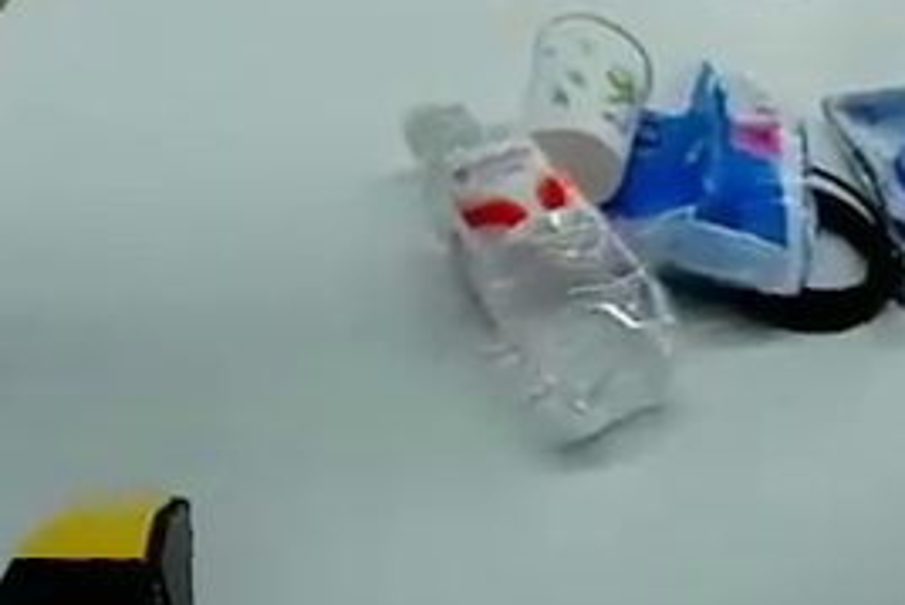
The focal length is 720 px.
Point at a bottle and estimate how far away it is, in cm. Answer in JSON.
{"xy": [579, 312], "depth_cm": 27.3}
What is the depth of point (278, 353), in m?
0.266
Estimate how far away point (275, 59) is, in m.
0.433
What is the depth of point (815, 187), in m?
0.380
